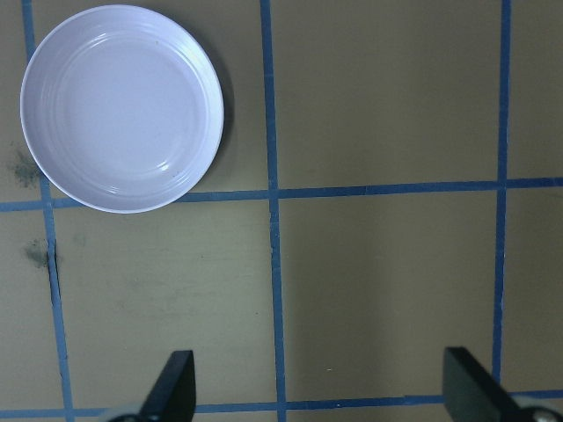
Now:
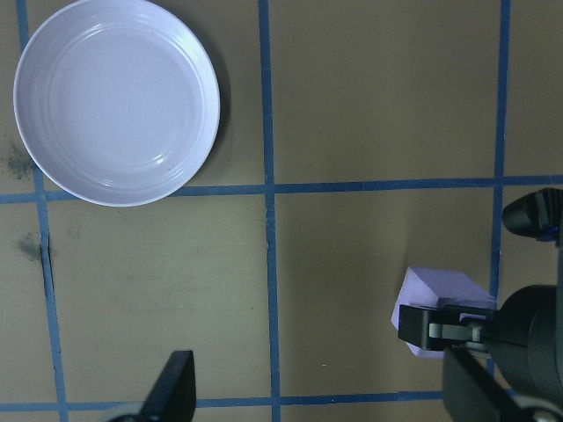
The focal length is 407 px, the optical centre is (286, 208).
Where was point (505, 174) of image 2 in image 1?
[508, 177]
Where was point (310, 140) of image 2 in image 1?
[313, 145]
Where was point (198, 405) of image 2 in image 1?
[203, 410]
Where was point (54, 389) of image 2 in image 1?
[61, 396]
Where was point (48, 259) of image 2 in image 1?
[55, 266]
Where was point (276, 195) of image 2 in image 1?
[280, 200]
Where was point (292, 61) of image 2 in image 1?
[294, 68]
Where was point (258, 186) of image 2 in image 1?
[262, 192]
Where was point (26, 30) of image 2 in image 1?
[33, 40]
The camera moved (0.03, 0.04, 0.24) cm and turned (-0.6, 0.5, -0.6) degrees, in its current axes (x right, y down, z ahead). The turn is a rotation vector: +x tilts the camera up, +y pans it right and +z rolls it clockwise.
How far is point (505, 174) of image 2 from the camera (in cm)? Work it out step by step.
Same point in image 1: (508, 177)
Lens distortion: small
Corrected for the turn = (508, 177) rotated by (0.6, -0.5, 0.6) degrees = (504, 175)
Parallax in x = 504 - 505 = -1 px, too small to triangulate
Depth ≈ 42.3 cm
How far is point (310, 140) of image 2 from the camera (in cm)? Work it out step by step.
Same point in image 1: (313, 145)
Lens distortion: small
Corrected for the turn = (313, 145) rotated by (0.6, -0.5, 0.6) degrees = (310, 141)
Parallax in y = 141 - 140 = 1 px, too small to triangulate
Depth ≈ 41.7 cm
